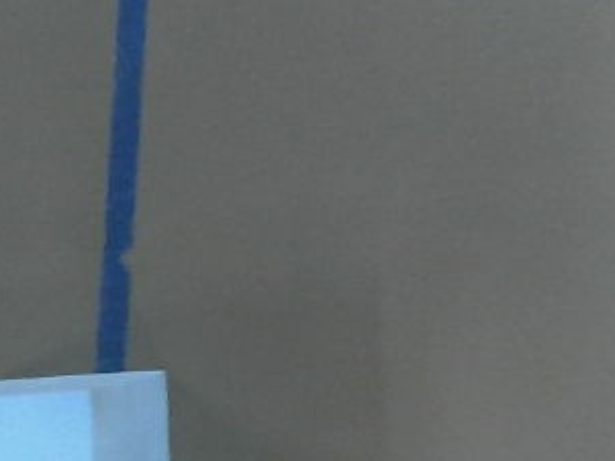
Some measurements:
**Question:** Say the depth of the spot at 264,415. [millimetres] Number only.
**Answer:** 301

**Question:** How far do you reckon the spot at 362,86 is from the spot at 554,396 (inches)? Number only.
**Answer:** 4.5

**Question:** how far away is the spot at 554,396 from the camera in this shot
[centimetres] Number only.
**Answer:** 29.0

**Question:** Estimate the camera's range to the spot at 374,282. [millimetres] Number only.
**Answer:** 299

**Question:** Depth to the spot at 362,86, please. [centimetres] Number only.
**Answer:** 30.4

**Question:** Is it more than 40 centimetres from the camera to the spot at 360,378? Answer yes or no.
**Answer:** No

